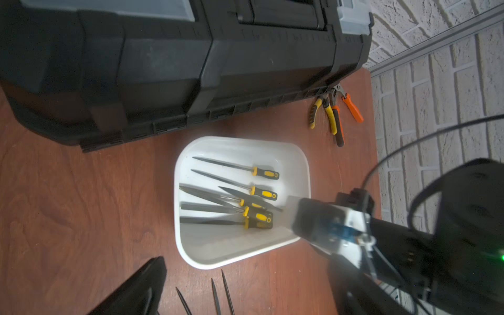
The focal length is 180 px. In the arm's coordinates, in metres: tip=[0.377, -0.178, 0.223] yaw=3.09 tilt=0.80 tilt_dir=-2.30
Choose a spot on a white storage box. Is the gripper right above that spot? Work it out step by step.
White storage box: pixel (210, 246)
Where the gripper would land: (174, 212)
Error right in the picture ~ 0.049 m
Error up in the picture ~ -0.048 m
Picture right, in the arm's axes = (cos(yaw), sin(yaw)) = (cos(3.09), sin(3.09)) = (-0.999, 0.052)
Picture up, in the arm's axes = (-sin(yaw), cos(yaw)) = (-0.052, -0.999)
Move = error right * picture right + error up * picture up = 0.049 * (-0.999, 0.052) + (-0.048) * (-0.052, -0.999) = (-0.046, 0.051) m
Target = tip + move = (0.377, -0.178) + (-0.046, 0.051) = (0.331, -0.127) m
Length of the move = sqrt((-0.046)**2 + 0.051**2) = 0.069 m
Lined up (within 0.02 m)? 0.069 >= 0.02, so no
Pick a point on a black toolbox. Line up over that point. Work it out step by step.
Black toolbox: pixel (107, 79)
Where the gripper would land: (174, 212)
Error right in the picture ~ -0.070 m
Error up in the picture ~ 0.094 m
Picture right, in the arm's axes = (cos(yaw), sin(yaw)) = (cos(3.09), sin(3.09)) = (-0.999, 0.052)
Picture up, in the arm's axes = (-sin(yaw), cos(yaw)) = (-0.052, -0.999)
Move = error right * picture right + error up * picture up = -0.070 * (-0.999, 0.052) + 0.094 * (-0.052, -0.999) = (0.065, -0.098) m
Target = tip + move = (0.377, -0.178) + (0.065, -0.098) = (0.442, -0.276) m
Length of the move = sqrt(0.065**2 + (-0.098)**2) = 0.118 m
Lined up before the move (within 0.02 m)? 0.118 >= 0.02, so no
